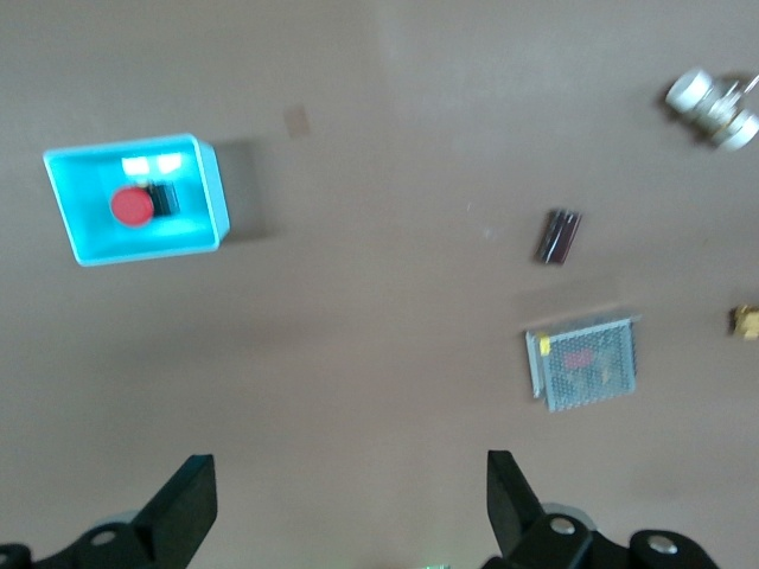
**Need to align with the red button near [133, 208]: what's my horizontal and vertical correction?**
Before approaching the red button near [133, 208], the arm must first move 9.0 inches left and 4.6 inches up.

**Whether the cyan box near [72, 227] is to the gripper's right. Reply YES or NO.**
NO.

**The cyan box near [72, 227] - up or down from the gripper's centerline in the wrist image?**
Seen from the hand camera, aiming at the cyan box near [72, 227] calls for a shift up.

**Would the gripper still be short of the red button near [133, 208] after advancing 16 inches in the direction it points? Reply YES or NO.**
NO.

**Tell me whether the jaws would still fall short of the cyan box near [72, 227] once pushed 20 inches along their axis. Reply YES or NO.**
NO.

